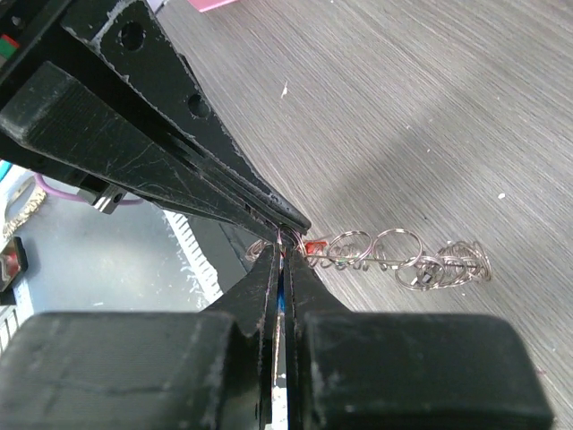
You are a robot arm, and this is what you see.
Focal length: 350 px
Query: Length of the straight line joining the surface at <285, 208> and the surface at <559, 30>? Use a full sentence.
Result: Going straight from the surface at <285, 208> to the surface at <559, 30> covers 34.1 centimeters.
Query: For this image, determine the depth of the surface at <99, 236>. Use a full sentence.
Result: The camera's distance to the surface at <99, 236> comes out to 56.3 centimeters.
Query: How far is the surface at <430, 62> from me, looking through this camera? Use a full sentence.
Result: The photo places the surface at <430, 62> at a depth of 36.9 centimeters.
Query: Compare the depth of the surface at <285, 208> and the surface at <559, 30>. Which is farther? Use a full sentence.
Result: As for the surface at <285, 208> and the surface at <559, 30>, the farther away is the surface at <559, 30>.
